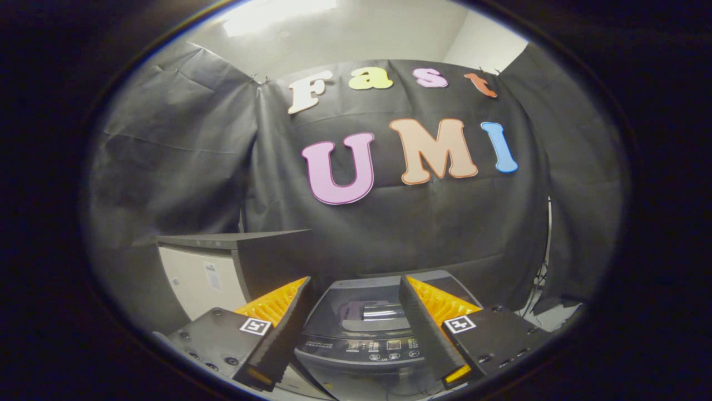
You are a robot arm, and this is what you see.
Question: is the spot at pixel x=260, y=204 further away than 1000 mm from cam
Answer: no

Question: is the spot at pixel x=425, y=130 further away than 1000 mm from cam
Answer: no

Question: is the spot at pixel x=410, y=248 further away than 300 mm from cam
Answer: yes

